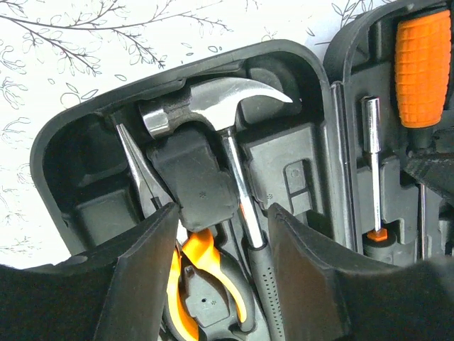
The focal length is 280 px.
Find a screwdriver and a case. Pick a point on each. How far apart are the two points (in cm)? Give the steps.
Screwdriver: pixel (423, 39), depth ≈ 14.7 cm
Case: pixel (306, 166), depth ≈ 15.8 cm
Gap in the image plane ≈ 9.1 cm
Depth gap = 15.8 − 14.7 = 1.1 cm
Straight-line distance = √(gap in the image plane² + depth gap²) = √(9.1² + 1.1²) = 9.2 cm
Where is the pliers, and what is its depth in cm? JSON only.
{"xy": [197, 248], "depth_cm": 15.9}
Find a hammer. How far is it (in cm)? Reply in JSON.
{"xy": [210, 103], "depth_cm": 13.1}
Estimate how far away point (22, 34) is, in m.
0.123
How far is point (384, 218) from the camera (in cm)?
19.2
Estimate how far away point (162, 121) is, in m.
0.129
